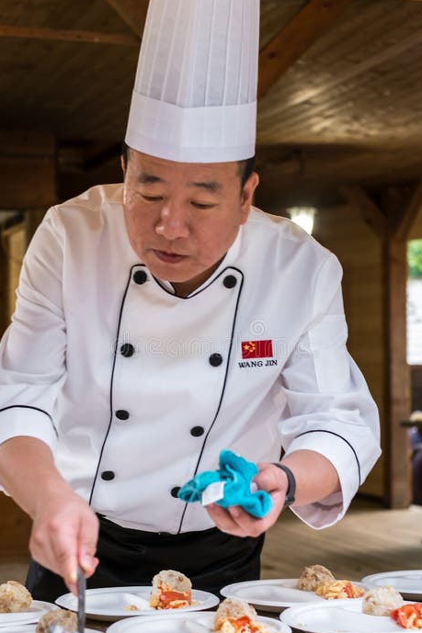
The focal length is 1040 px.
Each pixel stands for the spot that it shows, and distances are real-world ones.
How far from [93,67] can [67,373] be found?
382cm

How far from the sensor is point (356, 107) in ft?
20.5

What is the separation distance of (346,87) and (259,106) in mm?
571

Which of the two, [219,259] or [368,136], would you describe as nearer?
[219,259]

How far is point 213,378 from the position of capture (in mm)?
1875

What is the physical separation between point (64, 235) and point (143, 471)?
1.49 feet

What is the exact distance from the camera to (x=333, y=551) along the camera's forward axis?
6686mm

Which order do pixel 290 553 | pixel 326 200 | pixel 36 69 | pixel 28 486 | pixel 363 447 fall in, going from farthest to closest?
pixel 326 200, pixel 290 553, pixel 36 69, pixel 363 447, pixel 28 486

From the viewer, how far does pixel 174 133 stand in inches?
63.3

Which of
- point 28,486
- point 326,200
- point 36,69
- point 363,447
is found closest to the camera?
point 28,486

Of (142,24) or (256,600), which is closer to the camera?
(256,600)

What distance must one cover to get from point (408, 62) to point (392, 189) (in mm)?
3769

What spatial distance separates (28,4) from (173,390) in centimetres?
297

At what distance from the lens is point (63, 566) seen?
129 cm

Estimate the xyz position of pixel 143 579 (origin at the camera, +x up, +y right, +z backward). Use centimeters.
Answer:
(-49, -13, -195)

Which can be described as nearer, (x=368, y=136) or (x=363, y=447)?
(x=363, y=447)

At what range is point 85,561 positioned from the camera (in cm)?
129

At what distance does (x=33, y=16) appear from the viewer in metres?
4.54

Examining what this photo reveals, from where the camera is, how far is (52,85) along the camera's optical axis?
578cm

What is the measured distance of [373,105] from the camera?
20.4ft

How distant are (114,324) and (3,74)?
13.1ft

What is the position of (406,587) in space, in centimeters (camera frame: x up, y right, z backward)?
(-48, 35, -183)

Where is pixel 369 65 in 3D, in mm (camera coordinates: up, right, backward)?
(1296, 817, -5408)
